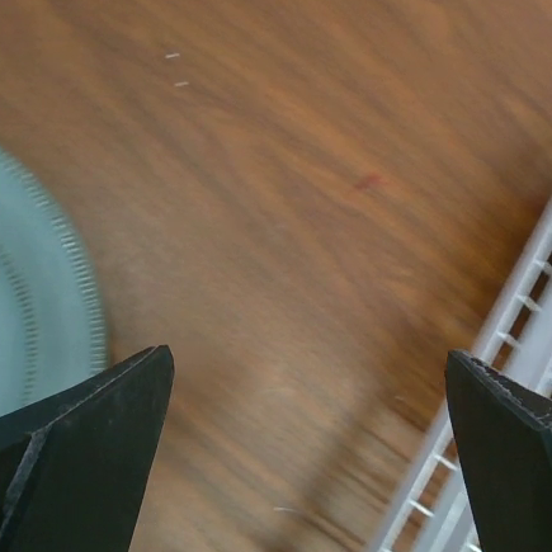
Query: Answer right or left: which side of the plate located at (12, 312) is the gripper on in the image?
Result: Right
Query: Is a 10 cm forward movement of the gripper going to undershoot the plate located at (12, 312) with the fingertips? Write 1 for yes and 0 for no.
Result: 0
